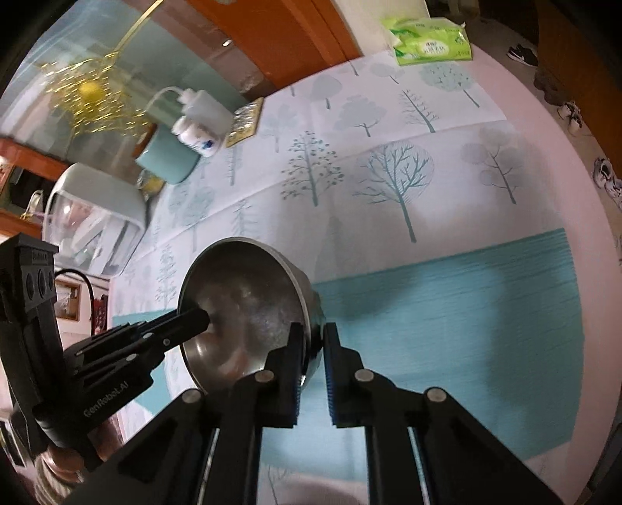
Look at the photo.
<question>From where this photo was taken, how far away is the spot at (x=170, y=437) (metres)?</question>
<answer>0.048 metres</answer>
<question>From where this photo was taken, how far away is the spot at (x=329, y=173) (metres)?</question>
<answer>0.266 metres</answer>
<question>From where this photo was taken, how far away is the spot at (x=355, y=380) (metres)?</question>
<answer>0.076 metres</answer>
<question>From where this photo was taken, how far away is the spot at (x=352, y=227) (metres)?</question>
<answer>0.239 metres</answer>
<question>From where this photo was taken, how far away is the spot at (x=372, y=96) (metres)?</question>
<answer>0.264 metres</answer>
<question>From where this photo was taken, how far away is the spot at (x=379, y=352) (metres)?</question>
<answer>0.201 metres</answer>
